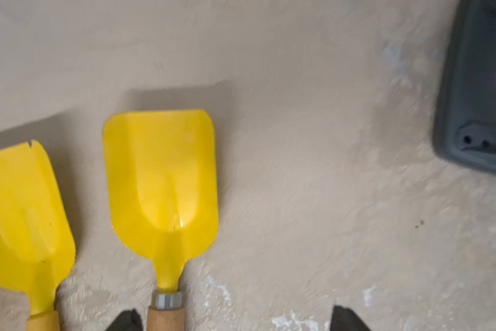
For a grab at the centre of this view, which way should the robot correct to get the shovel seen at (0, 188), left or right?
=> Left.
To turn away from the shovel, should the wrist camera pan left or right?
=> Right.
